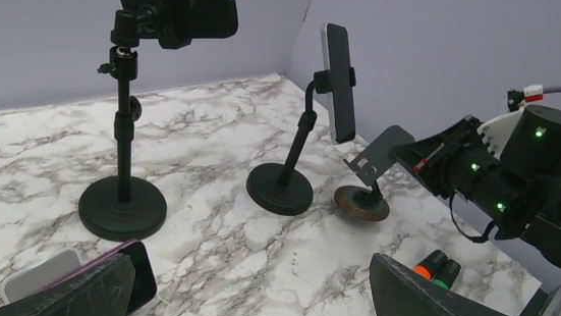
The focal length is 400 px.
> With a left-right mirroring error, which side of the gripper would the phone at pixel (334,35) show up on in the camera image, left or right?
left
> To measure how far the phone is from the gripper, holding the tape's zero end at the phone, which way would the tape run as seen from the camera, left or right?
left
